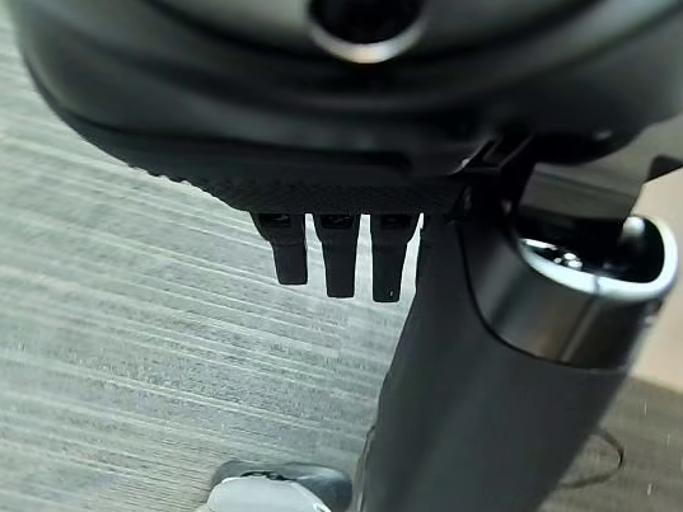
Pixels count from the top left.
Give me the depth of the spot at x=626, y=195. Measure in centimetres. Number only.
Answer: 6.0
Which one is farther, camera-wise: the spot at x=648, y=412 or the spot at x=396, y=444?
Answer: spot at x=648, y=412
what depth is the spot at x=388, y=225 at
Measure in centimetres. Number only.
Answer: 13.2
What's the distance from my viewpoint to the spot at x=110, y=296 (centimetres)? Number only.
Answer: 64.8
